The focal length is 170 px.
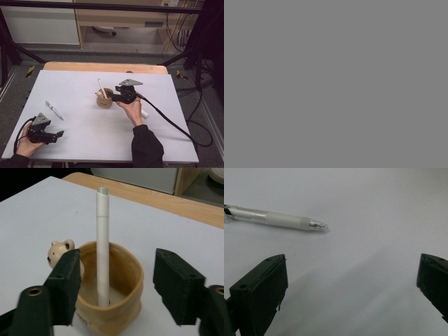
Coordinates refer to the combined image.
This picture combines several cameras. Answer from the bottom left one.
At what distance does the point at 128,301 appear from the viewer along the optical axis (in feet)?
0.435

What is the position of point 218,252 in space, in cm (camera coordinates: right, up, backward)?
(15.7, -0.1, -25.4)

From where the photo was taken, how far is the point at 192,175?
5.146 feet

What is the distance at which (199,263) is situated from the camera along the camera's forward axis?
0.243 metres

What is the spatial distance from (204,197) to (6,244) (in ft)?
5.202

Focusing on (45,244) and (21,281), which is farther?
(45,244)

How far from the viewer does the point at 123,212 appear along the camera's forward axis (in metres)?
0.340

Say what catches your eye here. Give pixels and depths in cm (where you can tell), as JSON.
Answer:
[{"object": "white pen", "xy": [102, 247], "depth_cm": 16.1}, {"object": "tan pen cup", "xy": [112, 293]}]

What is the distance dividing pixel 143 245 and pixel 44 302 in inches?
9.02

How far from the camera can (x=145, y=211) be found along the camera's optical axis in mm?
338

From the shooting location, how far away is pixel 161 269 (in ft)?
0.305

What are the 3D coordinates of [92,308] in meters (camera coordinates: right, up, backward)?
(-0.015, -0.043, -0.127)

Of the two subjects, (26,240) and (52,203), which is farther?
(52,203)

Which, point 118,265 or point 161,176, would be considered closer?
point 118,265

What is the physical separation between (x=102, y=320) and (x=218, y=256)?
201 mm

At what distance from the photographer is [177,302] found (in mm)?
79

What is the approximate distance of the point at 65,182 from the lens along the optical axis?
0.465 meters

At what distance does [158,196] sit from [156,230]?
0.506ft
